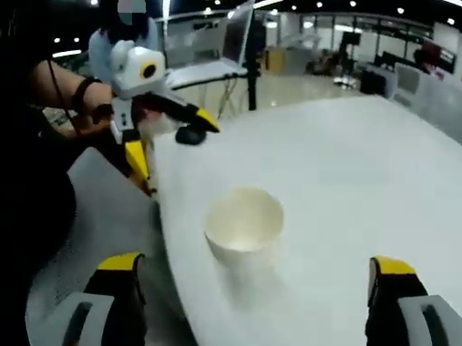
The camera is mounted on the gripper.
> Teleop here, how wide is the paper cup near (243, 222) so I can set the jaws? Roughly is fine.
7 centimeters
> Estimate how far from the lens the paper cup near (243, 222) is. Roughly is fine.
17 centimeters
